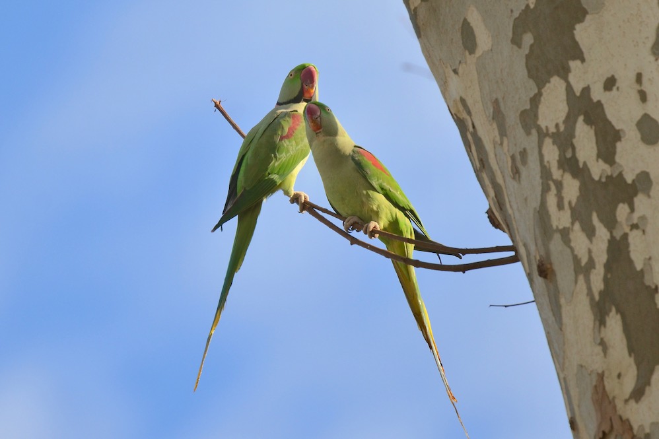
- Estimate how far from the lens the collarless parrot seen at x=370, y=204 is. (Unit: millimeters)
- Depth: 1544 millimeters.
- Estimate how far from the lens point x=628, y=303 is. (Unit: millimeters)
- Depth: 845 millimeters.
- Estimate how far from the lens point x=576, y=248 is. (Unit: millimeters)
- Depth: 871 millimeters.
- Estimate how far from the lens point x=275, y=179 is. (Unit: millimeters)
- Depth: 1700 millimeters.
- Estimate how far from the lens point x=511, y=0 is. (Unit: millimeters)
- Depth: 921 millimeters.
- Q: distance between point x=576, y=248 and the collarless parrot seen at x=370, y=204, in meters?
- Looks like 0.693 meters.
